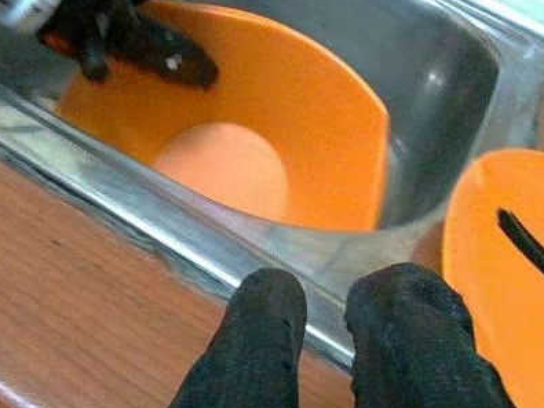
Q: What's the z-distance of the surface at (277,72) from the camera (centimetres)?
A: The depth is 35 centimetres.
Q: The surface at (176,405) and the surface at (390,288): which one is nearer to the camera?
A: The surface at (176,405) is nearer.
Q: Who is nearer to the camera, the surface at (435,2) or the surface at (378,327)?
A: Looks like the surface at (378,327).
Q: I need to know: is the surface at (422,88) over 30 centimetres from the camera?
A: yep
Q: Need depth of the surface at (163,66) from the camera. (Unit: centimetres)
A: The surface at (163,66) sits about 32 centimetres away.
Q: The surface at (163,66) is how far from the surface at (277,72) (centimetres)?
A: Close to 7 centimetres.
